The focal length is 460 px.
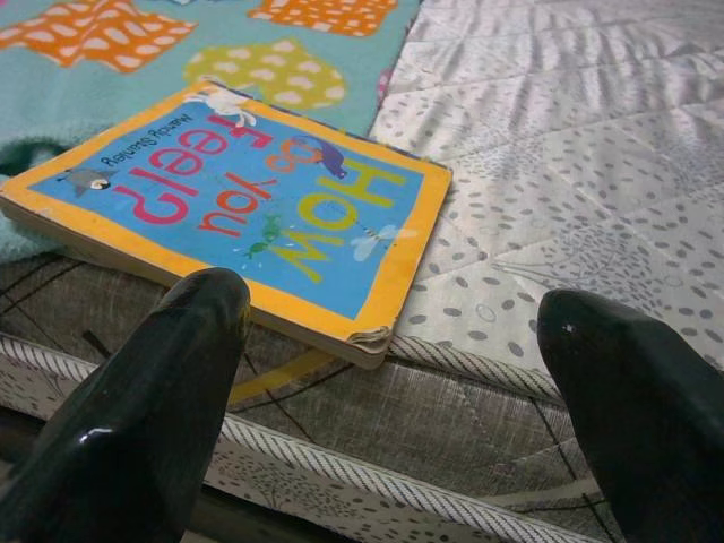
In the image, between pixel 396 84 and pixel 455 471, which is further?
pixel 396 84

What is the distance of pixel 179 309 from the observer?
7.6 cm

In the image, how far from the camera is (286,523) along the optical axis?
345 millimetres

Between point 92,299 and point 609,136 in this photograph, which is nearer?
point 92,299

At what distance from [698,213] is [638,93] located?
0.190m

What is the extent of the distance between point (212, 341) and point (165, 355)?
0.012 m

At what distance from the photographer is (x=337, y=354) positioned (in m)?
0.195

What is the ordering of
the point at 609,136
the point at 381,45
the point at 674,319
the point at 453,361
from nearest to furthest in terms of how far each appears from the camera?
the point at 453,361 < the point at 674,319 < the point at 609,136 < the point at 381,45

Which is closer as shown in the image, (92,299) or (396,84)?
(92,299)

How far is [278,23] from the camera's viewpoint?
18.10 inches

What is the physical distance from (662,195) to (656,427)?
31.1 centimetres

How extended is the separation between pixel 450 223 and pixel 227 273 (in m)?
0.198

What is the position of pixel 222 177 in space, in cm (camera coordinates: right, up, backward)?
(-7.8, 5.2, -25.3)

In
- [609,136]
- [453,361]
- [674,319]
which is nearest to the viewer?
[453,361]

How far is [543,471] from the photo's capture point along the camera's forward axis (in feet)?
0.661

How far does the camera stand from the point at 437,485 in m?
0.225

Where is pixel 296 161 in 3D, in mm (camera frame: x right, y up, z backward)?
(-41, 66, -278)

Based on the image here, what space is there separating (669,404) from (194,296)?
0.075 meters

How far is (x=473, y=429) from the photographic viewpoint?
20.4cm

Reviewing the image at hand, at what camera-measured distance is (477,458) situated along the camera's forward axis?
208 millimetres

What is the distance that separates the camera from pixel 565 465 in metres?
0.198

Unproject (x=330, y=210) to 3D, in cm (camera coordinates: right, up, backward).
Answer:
(-1.8, 3.3, -25.1)

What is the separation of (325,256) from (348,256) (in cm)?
1.2
